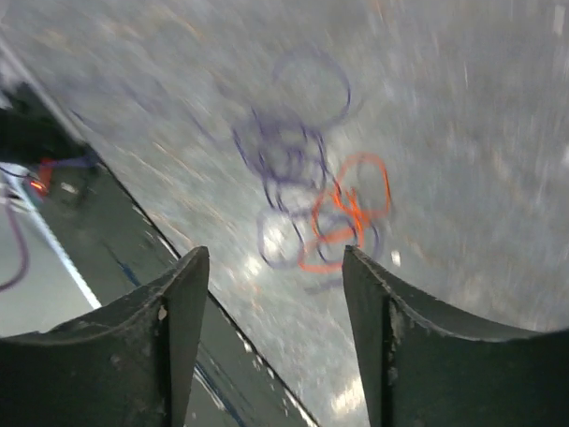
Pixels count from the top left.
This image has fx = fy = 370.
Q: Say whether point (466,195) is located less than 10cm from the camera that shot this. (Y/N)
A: N
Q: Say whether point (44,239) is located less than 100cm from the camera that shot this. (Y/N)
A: Y
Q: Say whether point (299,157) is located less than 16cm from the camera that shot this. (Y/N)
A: N
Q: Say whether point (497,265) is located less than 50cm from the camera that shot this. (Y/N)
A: Y
